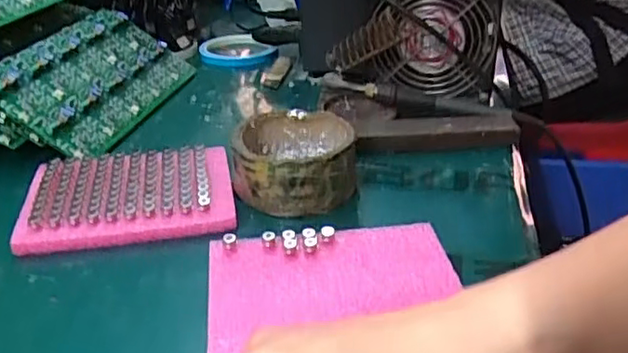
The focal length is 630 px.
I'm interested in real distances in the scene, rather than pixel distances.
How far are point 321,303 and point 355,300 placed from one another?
1.9 centimetres

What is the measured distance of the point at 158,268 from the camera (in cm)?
39.3

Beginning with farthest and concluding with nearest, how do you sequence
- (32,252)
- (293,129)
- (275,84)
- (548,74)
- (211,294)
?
(548,74) > (275,84) > (293,129) > (32,252) > (211,294)

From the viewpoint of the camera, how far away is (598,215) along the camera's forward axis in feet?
3.73

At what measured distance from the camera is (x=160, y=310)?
1.176 ft

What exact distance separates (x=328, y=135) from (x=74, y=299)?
224 mm

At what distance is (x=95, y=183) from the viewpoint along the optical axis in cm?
44.8

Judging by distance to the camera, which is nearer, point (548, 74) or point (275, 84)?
point (275, 84)

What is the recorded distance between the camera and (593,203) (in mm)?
1140

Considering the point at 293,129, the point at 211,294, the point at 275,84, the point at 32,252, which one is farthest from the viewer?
the point at 275,84

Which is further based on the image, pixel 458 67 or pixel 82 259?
pixel 458 67

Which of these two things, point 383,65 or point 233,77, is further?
point 233,77

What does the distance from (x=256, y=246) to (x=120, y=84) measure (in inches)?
10.58

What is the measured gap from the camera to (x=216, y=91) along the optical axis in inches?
24.89

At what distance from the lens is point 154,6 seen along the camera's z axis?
0.69m

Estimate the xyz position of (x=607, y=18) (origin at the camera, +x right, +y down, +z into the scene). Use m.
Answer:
(0.492, -0.265, 1.057)

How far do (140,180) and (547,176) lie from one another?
0.90 metres

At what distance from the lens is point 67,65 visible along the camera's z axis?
1.817 ft

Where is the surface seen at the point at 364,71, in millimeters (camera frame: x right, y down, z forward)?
(48, -101, 600)

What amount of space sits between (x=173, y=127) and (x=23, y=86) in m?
0.13

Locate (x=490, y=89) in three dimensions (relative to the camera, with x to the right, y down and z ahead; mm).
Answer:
(165, -81, 589)

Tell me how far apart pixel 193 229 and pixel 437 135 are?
8.64 inches

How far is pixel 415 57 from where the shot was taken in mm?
587
